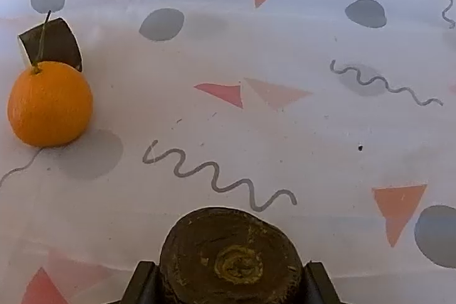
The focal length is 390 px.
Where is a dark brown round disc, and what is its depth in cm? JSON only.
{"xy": [229, 281], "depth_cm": 10.4}
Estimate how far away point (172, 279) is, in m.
0.104
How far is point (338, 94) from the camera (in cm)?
19.0
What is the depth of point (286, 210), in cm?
14.3
